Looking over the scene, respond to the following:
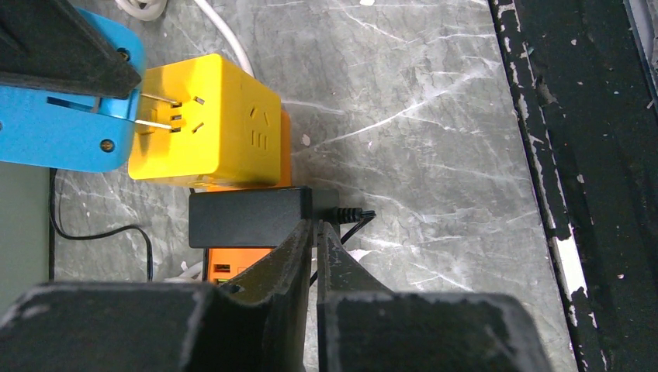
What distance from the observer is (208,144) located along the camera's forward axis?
15.6 centimetres

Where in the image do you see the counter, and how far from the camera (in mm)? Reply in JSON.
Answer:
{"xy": [434, 116], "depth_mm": 213}

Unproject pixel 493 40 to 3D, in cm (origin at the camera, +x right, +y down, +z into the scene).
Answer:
(10.1, -9.1, 20.4)

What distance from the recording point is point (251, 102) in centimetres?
17.9

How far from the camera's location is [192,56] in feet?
0.926

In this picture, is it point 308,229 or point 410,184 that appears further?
point 410,184

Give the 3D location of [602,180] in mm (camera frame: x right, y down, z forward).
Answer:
(149, -4, 179)

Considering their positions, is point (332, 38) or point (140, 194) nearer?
point (332, 38)

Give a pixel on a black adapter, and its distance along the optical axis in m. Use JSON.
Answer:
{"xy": [248, 216], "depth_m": 0.166}

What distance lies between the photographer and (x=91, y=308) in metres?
0.033

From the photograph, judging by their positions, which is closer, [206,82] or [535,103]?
[206,82]

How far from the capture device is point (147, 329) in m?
0.032

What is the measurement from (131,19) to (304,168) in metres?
0.233

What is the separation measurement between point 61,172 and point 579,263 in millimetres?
430

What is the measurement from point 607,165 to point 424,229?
0.103 metres

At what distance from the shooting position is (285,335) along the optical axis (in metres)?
0.072

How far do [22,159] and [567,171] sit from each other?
0.257 metres

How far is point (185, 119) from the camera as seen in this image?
0.163 m

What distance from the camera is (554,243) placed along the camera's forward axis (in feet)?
0.608
